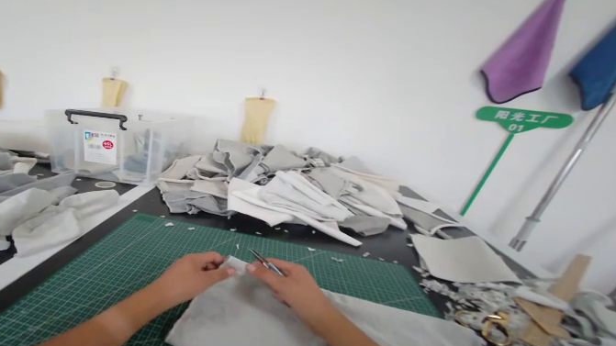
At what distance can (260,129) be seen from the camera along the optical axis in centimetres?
132.5

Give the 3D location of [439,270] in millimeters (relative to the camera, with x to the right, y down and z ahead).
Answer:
(255, 270, 724)

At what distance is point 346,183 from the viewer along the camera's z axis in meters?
0.955

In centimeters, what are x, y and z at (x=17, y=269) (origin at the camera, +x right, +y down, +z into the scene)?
(-45.1, 20.9, 33.5)

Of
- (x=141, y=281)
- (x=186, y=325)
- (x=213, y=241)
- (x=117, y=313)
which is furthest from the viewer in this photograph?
(x=213, y=241)

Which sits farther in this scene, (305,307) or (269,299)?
(269,299)

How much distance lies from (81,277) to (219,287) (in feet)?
0.743

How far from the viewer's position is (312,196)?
2.713 feet

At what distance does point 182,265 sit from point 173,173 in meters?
0.638

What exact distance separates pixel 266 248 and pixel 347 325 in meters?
0.266

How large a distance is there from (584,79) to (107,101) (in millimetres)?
1995

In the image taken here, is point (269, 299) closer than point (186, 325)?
No

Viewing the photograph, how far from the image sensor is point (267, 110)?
4.269 feet

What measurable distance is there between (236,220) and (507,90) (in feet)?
4.114

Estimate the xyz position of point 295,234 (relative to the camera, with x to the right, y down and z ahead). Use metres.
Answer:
(-0.038, 0.202, 0.740)

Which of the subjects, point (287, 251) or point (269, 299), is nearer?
point (269, 299)

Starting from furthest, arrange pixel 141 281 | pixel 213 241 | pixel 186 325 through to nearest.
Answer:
pixel 213 241 → pixel 141 281 → pixel 186 325

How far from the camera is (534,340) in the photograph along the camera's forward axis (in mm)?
559

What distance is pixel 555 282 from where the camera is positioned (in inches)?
33.03

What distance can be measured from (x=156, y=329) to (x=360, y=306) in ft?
1.028

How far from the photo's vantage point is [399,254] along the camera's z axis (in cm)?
77.4

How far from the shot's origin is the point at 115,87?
118.9 cm

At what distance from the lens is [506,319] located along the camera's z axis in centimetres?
60.6
